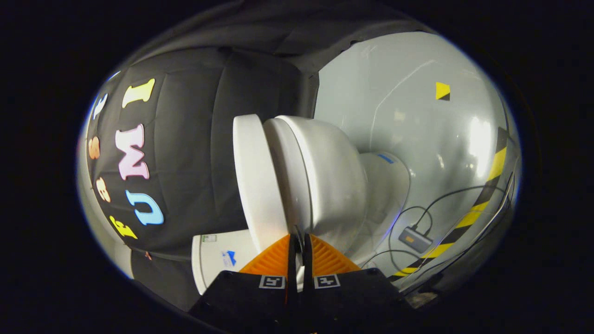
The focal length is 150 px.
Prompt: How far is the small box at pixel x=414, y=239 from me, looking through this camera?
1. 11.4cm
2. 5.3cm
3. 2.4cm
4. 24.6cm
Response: 4. 24.6cm

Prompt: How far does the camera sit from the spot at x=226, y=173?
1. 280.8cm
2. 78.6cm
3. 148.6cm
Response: 2. 78.6cm

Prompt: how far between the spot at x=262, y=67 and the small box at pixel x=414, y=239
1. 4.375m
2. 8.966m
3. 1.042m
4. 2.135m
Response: 3. 1.042m

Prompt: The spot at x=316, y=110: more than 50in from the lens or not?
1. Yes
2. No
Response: 2. No

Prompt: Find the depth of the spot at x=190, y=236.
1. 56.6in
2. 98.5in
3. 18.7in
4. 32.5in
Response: 4. 32.5in

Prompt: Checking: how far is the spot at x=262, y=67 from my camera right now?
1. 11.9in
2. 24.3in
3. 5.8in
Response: 2. 24.3in

